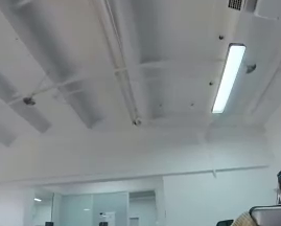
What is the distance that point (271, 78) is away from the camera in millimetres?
2487

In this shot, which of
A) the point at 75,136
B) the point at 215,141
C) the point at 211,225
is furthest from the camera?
the point at 75,136

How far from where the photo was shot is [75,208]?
484.3 cm

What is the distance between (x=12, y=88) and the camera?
121.10 inches

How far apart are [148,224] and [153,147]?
3.72 meters

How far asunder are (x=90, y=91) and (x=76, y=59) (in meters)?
0.76

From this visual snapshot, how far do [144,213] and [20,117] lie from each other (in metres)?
5.26

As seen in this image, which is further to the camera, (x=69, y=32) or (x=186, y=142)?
(x=186, y=142)

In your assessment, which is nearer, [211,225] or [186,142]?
[211,225]

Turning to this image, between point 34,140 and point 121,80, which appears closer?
point 121,80

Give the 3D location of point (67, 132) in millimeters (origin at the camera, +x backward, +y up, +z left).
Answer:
(-4188, -442, 1998)

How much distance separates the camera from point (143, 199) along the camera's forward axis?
5.30 meters

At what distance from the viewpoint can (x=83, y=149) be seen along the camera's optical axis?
3.80 m

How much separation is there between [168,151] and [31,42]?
3238mm

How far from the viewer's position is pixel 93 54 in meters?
2.75

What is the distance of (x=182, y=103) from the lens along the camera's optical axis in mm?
3420

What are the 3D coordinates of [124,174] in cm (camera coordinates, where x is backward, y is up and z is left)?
(-321.8, -129.0, 35.1)

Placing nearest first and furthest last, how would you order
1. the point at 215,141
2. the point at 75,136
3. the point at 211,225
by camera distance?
1. the point at 211,225
2. the point at 215,141
3. the point at 75,136

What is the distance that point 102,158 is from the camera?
3.55 meters

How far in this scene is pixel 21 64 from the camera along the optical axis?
2713 mm

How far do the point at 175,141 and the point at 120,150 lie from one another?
4.106 ft

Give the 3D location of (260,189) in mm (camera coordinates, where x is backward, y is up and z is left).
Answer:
(-2505, -1406, -2529)

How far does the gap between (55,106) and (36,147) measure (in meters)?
1.58
